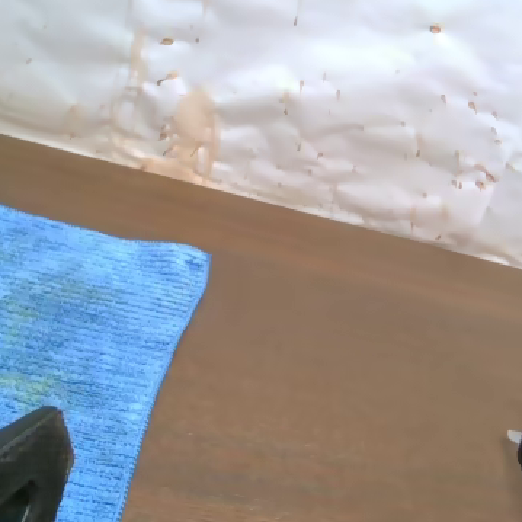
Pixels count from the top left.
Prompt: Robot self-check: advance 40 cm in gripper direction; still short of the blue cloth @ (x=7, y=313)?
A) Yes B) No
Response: B) No

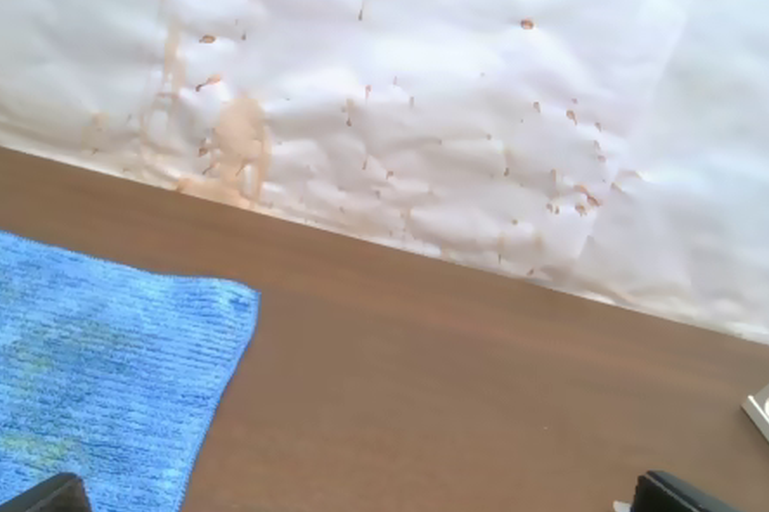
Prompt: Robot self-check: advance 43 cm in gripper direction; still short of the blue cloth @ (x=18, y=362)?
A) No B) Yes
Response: A) No

